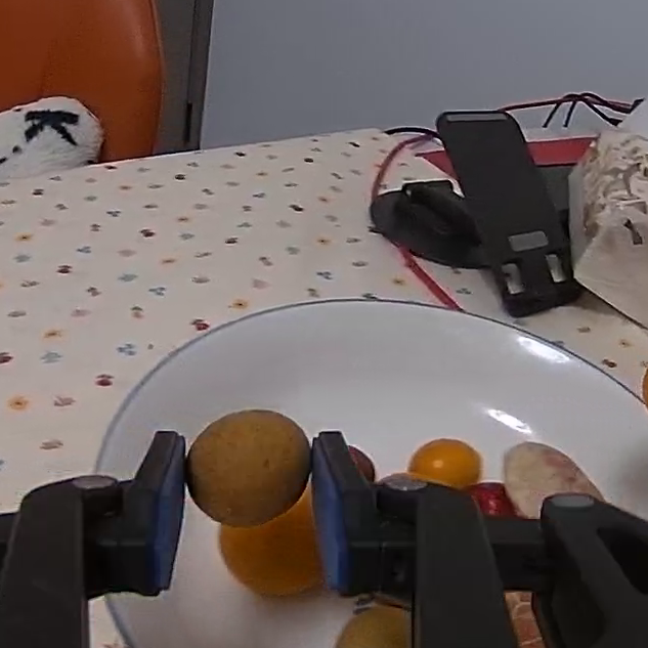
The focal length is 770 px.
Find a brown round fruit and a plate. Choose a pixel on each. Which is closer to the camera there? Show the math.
Brown round fruit: pixel (251, 461), depth ≈ 14.1 cm
Plate: pixel (399, 378), depth ≈ 29.2 cm
Compare the depths: 14.1 < 29.2
Answer: brown round fruit
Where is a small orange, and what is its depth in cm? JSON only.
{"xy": [462, 461], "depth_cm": 24.7}
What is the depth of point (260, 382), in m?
0.28
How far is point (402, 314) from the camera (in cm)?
30.0
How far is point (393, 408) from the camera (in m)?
0.29
